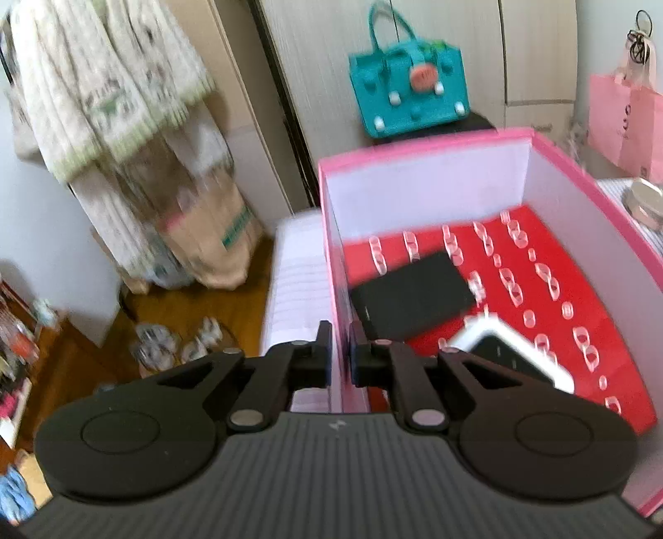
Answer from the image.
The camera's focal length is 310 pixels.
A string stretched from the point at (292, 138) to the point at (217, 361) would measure 50.1 inches.
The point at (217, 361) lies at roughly 3.3 inches from the camera.
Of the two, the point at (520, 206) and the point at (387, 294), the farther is the point at (520, 206).
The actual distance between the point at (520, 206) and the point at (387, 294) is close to 7.1 inches.
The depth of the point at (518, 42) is 27.6 inches.
